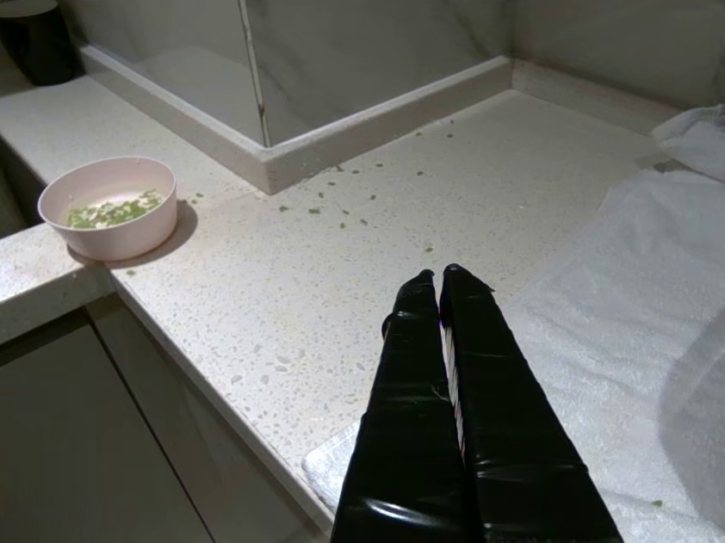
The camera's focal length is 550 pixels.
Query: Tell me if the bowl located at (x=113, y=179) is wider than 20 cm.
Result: no
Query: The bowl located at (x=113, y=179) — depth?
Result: roughly 549 mm
